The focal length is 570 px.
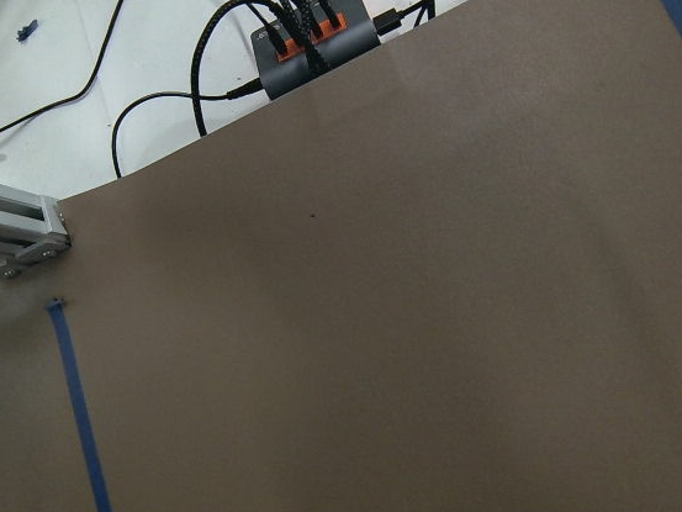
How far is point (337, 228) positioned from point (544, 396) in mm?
140

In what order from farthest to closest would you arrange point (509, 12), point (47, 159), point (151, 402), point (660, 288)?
point (47, 159) → point (151, 402) → point (509, 12) → point (660, 288)

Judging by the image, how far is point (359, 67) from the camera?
0.337 meters

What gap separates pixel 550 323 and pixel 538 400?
0.126 feet

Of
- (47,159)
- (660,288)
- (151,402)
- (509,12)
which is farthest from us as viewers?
(47,159)

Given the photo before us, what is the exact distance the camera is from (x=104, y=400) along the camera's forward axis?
35.5 cm

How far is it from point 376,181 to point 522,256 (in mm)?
89

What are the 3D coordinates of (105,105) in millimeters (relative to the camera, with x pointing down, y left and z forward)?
(-139, 217, 516)

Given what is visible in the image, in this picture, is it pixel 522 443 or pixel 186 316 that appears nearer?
pixel 522 443

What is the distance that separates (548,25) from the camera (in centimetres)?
31.1

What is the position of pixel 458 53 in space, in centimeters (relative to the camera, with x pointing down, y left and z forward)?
(-11.4, -6.6, 32.2)

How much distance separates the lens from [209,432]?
33.3 centimetres

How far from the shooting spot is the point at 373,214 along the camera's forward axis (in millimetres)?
324

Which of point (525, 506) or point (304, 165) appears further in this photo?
point (304, 165)

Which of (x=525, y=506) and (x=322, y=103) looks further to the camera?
(x=322, y=103)

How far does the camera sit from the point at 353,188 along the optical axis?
1.080 feet

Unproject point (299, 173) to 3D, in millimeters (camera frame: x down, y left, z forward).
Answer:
(-49, 25, 339)

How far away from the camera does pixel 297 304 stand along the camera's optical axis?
0.329 meters

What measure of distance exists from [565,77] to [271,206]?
0.177 m

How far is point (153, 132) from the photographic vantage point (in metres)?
0.494

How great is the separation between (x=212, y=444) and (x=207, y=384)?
34 mm

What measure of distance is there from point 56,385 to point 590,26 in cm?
38.4

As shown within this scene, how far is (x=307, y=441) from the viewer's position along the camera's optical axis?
1.038 feet
